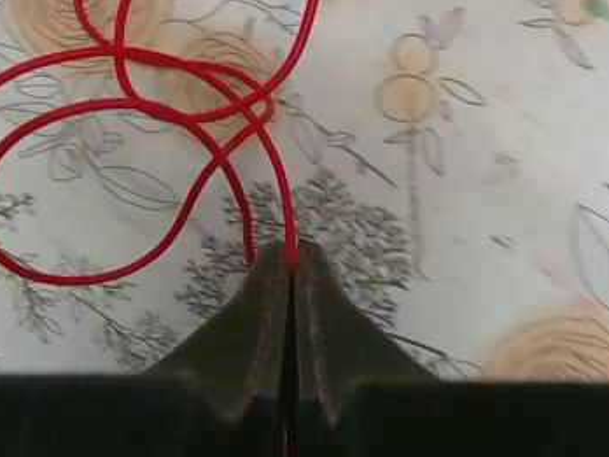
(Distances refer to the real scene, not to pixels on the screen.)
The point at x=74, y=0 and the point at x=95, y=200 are 0.048 metres apart.
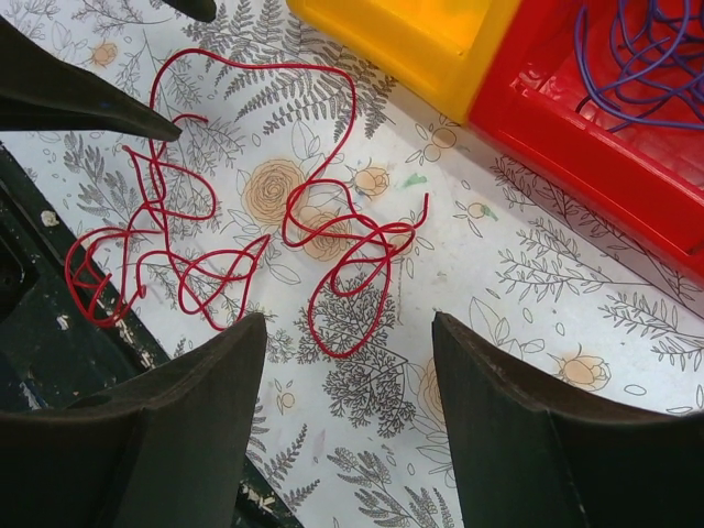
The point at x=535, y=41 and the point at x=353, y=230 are 0.119 metres apart.
